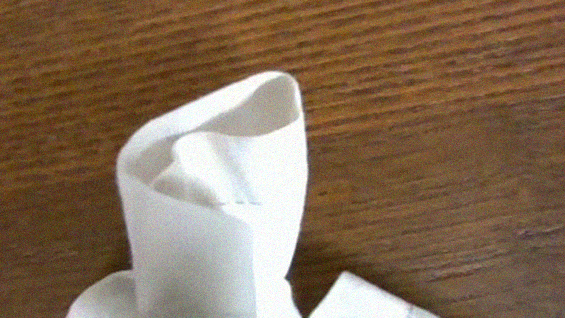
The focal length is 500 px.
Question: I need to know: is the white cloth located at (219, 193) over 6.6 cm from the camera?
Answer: yes

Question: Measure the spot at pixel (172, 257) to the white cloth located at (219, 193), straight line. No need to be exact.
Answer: about 2 cm

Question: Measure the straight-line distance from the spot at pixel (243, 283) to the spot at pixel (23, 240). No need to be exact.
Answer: about 6 cm

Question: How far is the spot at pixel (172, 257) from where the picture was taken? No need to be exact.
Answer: about 8 cm

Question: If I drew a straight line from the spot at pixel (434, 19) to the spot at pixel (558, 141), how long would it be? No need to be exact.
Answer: about 4 cm

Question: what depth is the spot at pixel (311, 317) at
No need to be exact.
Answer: about 10 cm

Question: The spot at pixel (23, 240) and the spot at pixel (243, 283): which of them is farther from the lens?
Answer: the spot at pixel (23, 240)

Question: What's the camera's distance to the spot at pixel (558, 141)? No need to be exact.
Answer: about 11 cm

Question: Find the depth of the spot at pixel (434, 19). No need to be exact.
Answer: about 11 cm

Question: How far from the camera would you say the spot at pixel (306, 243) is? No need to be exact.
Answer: about 11 cm

